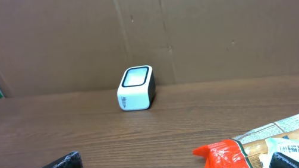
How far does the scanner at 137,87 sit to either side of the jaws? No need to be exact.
Left 4 in
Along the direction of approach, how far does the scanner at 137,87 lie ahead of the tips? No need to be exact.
16 in
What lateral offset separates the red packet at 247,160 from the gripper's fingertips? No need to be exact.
Right 4 in
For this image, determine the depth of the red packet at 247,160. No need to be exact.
11 in
